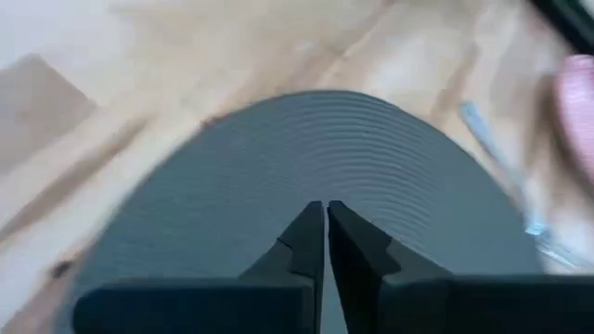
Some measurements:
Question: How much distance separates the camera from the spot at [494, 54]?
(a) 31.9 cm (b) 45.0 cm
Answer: a

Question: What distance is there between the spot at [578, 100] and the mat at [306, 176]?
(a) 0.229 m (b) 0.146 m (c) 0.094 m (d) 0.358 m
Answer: d

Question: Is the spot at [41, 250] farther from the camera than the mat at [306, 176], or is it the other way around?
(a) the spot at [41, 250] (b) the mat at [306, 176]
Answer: b

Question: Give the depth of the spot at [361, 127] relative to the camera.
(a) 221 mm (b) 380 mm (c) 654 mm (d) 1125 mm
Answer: a

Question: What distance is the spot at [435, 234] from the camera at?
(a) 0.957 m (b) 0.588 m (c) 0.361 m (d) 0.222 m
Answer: d

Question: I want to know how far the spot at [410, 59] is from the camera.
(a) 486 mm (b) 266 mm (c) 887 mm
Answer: b

